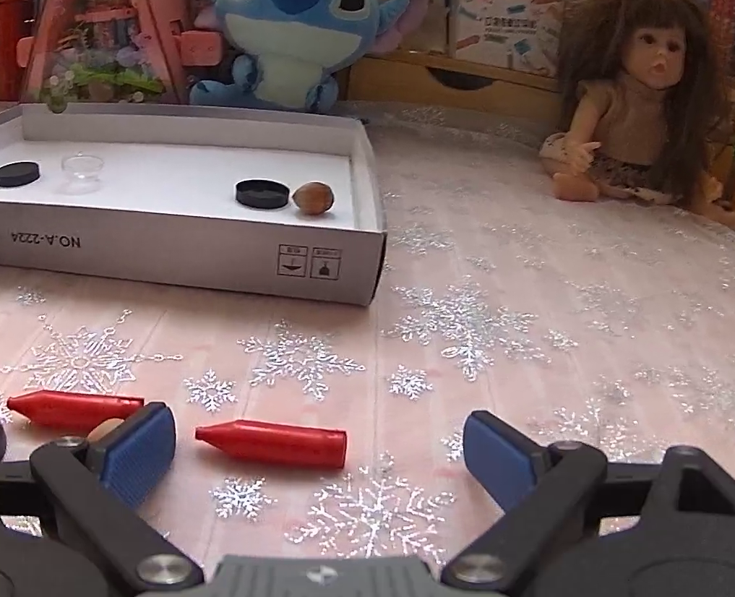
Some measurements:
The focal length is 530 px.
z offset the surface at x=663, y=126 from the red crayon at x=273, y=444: 11.6 in
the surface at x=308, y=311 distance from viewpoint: 8.9 in
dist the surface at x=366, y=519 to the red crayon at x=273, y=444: 1.4 in
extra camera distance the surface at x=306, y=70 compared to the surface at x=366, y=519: 11.5 in
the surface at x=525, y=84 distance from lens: 20.9 in
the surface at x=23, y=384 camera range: 6.2 in
